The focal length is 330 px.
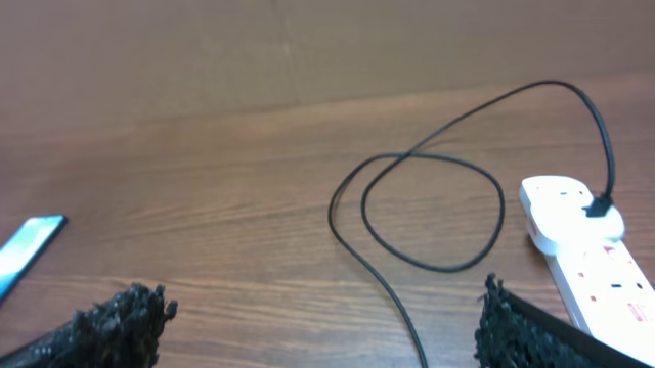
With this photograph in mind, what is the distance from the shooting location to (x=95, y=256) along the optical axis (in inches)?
18.37

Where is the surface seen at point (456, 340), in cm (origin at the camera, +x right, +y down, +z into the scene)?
(12.0, 14.4, 29.9)

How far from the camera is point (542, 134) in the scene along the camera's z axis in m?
0.462

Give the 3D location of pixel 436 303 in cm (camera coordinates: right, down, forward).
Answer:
(11.0, 11.9, 32.6)

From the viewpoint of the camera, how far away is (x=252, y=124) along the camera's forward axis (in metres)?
0.634

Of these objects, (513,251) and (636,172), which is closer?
(513,251)

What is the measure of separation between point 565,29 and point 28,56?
0.970 metres

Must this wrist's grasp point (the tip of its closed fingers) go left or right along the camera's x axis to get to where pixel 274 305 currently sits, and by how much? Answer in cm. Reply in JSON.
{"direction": "left", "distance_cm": 5.4}

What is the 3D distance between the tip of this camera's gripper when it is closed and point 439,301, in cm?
27.2

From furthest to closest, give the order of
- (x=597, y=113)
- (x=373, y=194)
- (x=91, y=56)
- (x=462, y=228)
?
(x=91, y=56) → (x=373, y=194) → (x=462, y=228) → (x=597, y=113)

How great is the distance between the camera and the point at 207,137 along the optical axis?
0.632 m

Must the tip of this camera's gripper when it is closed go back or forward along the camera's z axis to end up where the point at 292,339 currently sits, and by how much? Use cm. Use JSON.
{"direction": "forward", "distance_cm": 23.4}

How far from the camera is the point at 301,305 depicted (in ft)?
1.159

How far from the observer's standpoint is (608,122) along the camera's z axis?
0.455m

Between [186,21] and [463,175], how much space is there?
51.4 cm

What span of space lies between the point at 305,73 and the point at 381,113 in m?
0.158

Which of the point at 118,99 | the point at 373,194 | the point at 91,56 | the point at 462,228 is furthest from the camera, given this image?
the point at 118,99

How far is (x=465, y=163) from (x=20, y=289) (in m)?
0.628

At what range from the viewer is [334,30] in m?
0.546

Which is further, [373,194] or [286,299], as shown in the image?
[373,194]

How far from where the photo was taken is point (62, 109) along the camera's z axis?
2.431ft

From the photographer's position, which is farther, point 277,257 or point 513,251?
point 277,257

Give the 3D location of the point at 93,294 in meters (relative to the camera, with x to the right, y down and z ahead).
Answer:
(-0.293, 0.143, 0.418)

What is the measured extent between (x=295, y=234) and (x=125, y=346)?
346 millimetres

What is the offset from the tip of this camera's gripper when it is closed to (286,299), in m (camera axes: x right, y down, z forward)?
(-0.042, 0.092, 0.267)

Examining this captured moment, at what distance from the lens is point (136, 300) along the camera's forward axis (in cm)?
8.2

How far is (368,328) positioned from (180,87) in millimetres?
576
